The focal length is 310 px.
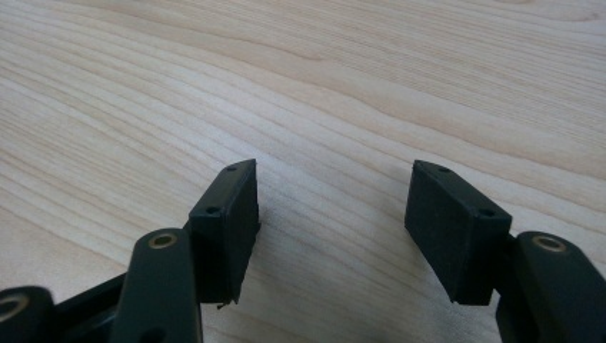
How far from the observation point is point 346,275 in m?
0.10

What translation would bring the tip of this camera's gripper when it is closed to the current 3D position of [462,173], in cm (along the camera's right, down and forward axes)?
(5.2, -0.8, 0.5)

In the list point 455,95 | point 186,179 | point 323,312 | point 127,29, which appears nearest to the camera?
point 323,312

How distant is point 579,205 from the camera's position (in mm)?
110

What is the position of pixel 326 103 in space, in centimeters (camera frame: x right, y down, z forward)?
(1.1, -3.0, 13.5)

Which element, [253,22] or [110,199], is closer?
[110,199]

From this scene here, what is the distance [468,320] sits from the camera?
0.302 feet

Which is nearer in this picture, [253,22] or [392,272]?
[392,272]

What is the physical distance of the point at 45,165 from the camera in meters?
0.12

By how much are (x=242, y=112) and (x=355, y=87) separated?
51mm

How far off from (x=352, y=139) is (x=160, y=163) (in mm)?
76

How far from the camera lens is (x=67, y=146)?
12.5cm

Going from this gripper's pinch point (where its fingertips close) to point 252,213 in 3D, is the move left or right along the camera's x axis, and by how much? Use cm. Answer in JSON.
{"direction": "left", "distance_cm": 2.3}

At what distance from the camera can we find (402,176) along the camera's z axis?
0.12 m

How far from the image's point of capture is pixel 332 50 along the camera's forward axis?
0.15 meters

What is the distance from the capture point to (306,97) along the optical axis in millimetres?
137

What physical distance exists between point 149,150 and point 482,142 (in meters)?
0.13

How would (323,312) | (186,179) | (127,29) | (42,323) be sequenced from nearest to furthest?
(42,323), (323,312), (186,179), (127,29)

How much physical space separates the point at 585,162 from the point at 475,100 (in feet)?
0.15

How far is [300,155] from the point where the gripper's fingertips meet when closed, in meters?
0.02

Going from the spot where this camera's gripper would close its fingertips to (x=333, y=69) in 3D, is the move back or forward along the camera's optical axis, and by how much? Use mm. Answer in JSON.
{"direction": "forward", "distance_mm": 33}

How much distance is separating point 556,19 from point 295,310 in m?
0.20

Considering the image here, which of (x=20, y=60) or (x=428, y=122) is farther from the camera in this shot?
(x=20, y=60)

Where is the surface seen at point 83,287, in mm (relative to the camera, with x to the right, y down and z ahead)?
(-69, 37, 98)

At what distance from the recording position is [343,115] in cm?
13.2

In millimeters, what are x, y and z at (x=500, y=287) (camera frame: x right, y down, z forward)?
(43, 25, 66)

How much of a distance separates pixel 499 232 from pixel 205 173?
0.10 meters
